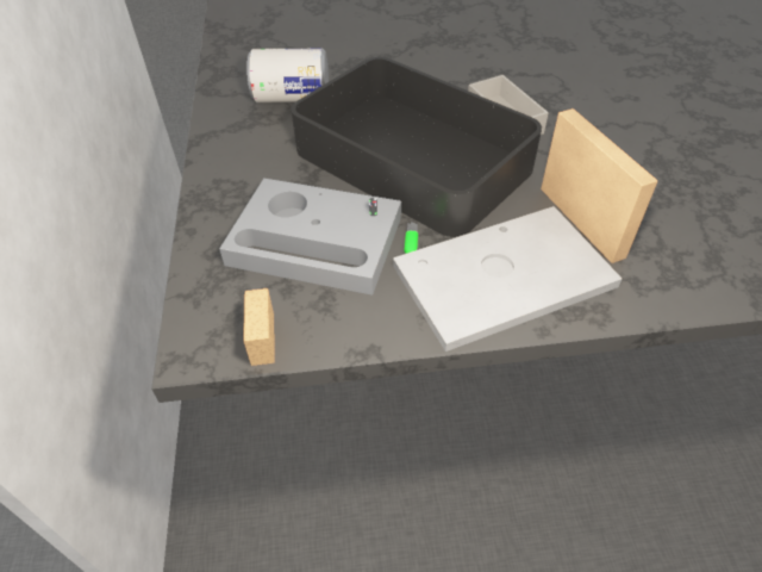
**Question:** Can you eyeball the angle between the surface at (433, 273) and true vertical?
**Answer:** 90 deg

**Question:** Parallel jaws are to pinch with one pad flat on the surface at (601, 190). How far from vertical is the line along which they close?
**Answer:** 90 deg

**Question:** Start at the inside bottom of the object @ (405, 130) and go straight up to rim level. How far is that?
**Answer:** 5.9 cm

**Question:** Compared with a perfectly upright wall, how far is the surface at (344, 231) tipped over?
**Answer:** 90 deg

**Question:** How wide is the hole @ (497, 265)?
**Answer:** 3.6 cm

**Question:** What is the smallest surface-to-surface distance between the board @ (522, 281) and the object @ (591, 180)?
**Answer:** 1.5 cm

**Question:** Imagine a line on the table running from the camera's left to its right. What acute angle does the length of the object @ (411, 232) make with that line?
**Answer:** 85 deg

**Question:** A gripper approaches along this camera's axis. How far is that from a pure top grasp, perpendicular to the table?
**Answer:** 42 deg

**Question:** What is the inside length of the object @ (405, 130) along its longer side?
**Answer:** 27.3 cm

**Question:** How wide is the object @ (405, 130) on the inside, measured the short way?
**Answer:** 17.6 cm

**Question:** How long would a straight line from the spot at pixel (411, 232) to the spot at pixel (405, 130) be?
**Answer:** 21.5 cm

